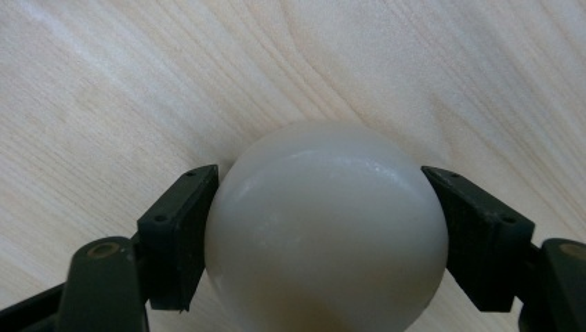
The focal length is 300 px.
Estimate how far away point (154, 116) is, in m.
0.101
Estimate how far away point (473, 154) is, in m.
0.108
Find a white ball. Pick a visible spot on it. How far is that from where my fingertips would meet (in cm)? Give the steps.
Where the fingertips would meet: pixel (316, 183), depth ~ 11.2 cm
White ball: pixel (326, 231), depth ~ 7.2 cm
Ahead = object depth - fingertip depth = 7.2 - 11.2 = -4.0 cm
Right of the fingertips ~ -0.1 cm
Down from the fingertips ~ 0.9 cm
Total distance = sqrt(ahead**2 + right**2 + down**2) = sqrt((-4.0)**2 + (-0.1)**2 + 0.9**2) = 4.1 cm
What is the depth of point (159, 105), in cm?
10.0
